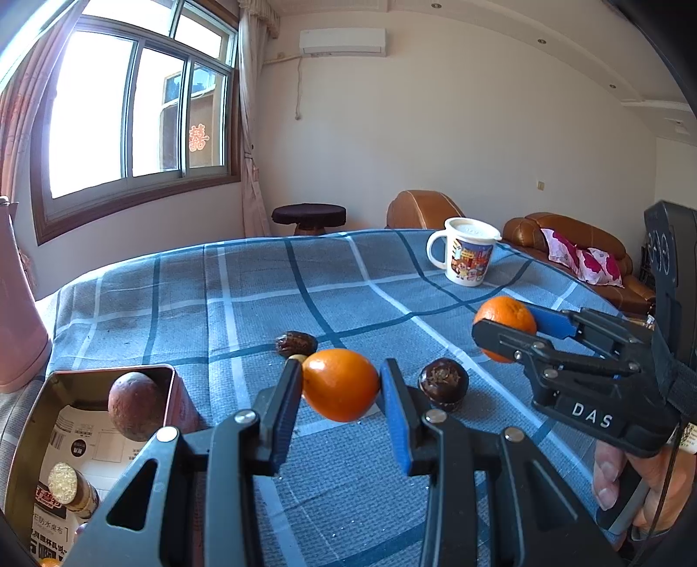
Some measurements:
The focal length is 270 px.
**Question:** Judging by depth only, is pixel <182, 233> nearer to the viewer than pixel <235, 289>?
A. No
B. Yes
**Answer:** A.

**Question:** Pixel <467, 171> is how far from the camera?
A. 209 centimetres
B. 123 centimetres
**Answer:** A.

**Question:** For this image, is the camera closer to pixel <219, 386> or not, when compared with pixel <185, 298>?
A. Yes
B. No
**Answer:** A.

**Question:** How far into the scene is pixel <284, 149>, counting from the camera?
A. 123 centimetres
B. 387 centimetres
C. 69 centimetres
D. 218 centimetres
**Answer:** D.

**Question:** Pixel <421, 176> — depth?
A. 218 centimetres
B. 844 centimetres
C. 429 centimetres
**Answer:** A.

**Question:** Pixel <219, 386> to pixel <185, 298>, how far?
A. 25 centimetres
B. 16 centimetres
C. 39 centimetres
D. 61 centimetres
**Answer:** B.

